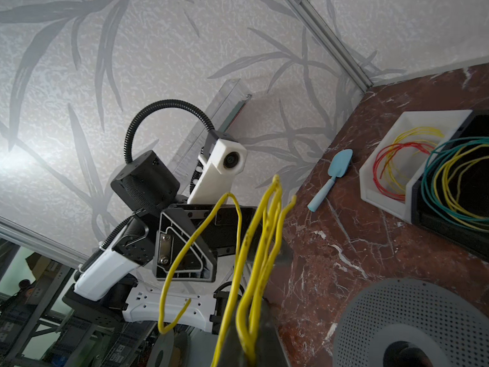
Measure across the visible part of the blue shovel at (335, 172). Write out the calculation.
Actual size ≈ 20.0 cm
Opposite edges: (314, 211), (348, 149)
Apparent size = √((348 − 314)² + (211 − 149)²) = 71 px
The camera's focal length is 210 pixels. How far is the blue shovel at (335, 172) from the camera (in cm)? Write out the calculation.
Distance = focal length × actual size / apparent size = 210 × 20.0 / 71 = 59.2 cm
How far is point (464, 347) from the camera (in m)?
0.224
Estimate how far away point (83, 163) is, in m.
0.654
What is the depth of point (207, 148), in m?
0.241
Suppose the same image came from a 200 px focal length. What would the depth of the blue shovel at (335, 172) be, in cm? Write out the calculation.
Distance = focal length × actual size / apparent size = 200 × 20.0 / 71 = 56.3 cm
